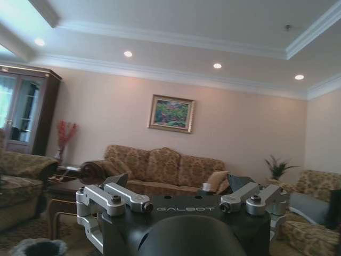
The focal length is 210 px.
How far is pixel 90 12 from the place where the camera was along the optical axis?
273.6 centimetres

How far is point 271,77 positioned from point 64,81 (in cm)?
382.3

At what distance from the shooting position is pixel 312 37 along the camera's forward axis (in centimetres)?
250.6

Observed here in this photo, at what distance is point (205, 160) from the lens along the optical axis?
11.498 feet

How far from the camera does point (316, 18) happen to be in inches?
91.31

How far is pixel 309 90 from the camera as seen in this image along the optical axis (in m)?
3.898

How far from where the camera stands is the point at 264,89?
3979 millimetres

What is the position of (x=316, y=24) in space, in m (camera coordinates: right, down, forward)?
(1.727, -1.221, 2.386)

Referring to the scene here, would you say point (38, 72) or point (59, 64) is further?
point (59, 64)

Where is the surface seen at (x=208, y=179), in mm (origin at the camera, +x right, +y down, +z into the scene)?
(658, 793, 3329)

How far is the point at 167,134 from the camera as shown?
383.8 cm

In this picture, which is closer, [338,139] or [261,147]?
[338,139]

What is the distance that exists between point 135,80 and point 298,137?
3.263m

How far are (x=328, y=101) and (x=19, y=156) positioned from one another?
180.50 inches

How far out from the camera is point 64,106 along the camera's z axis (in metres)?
3.867

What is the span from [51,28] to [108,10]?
3.442ft

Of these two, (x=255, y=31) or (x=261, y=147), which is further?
(x=261, y=147)
